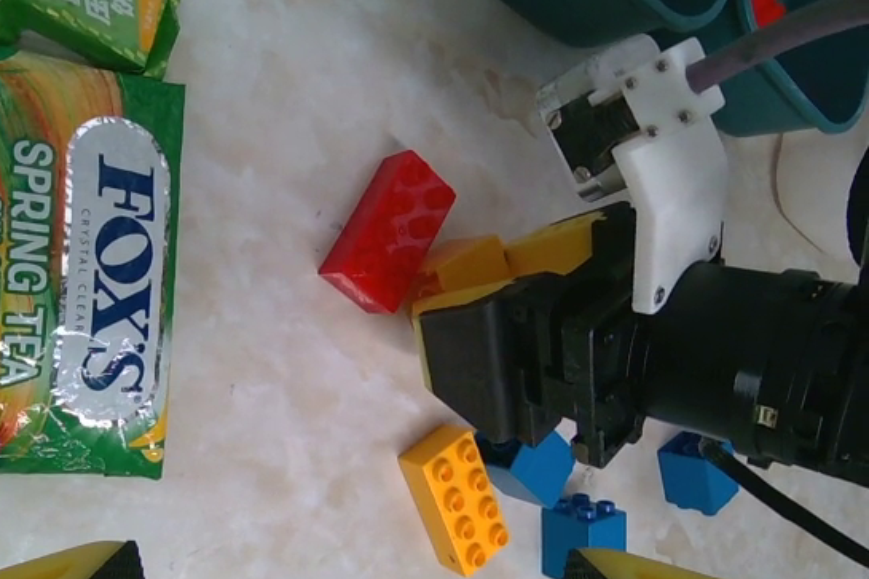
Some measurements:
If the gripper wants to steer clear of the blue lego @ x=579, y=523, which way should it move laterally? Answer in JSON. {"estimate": "left"}
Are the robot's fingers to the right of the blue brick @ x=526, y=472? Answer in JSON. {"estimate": false}
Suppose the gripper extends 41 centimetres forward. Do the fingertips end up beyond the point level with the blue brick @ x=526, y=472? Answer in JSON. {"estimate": true}
